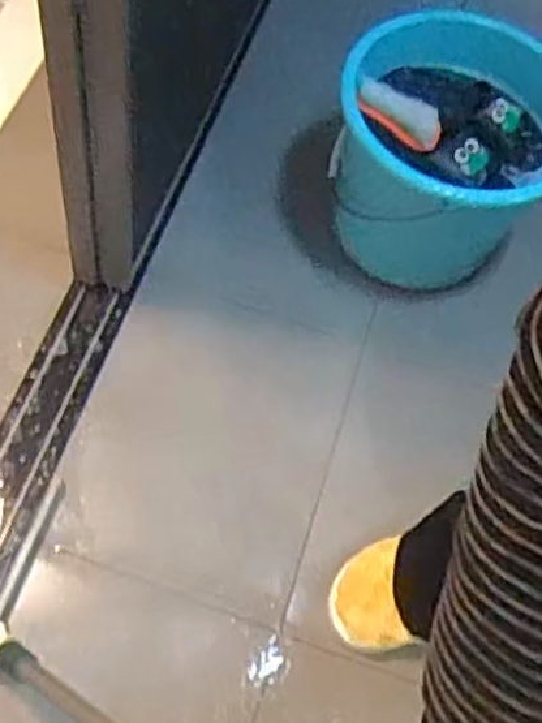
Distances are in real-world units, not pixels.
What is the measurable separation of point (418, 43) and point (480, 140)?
0.163m

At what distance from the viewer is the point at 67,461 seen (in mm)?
1099

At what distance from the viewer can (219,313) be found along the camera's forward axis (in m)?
1.249

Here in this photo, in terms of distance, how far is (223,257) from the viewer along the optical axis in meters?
1.375

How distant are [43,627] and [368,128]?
0.704 m

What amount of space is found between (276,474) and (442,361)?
0.277 m

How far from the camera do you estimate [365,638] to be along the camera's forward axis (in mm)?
1021

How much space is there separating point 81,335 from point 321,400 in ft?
1.077

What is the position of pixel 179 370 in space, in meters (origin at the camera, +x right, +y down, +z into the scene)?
(-0.122, 0.012, 1.188)

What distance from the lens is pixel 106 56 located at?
1.167 meters

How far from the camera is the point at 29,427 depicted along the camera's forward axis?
1.111 meters

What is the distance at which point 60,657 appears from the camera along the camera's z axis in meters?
0.998

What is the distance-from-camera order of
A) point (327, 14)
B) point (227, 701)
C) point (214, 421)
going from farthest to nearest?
point (327, 14)
point (214, 421)
point (227, 701)

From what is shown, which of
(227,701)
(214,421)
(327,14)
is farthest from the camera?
(327,14)

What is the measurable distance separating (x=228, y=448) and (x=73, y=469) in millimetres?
196

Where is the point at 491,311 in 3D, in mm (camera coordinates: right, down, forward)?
(306, -70, 1256)

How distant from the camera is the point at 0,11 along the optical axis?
1.477m

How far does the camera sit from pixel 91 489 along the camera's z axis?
1096 millimetres

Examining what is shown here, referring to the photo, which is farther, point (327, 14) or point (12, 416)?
point (327, 14)

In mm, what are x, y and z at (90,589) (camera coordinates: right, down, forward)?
(-208, 261, 1043)

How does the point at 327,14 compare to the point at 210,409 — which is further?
the point at 327,14

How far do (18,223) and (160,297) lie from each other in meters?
0.240

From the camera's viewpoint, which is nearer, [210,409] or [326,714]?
[326,714]
